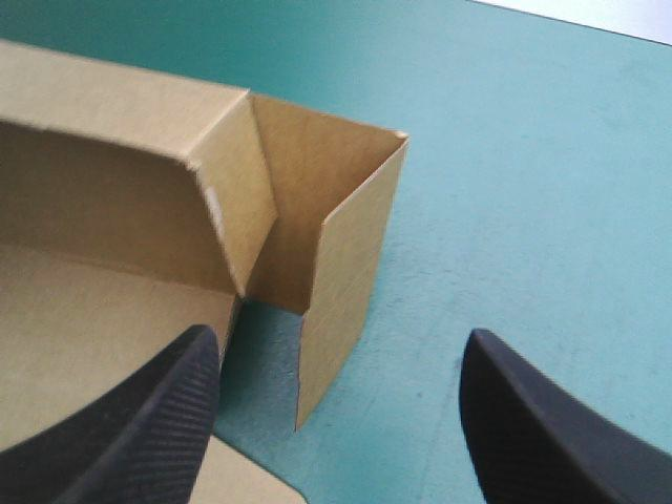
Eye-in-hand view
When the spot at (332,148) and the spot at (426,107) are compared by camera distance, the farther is the spot at (426,107).
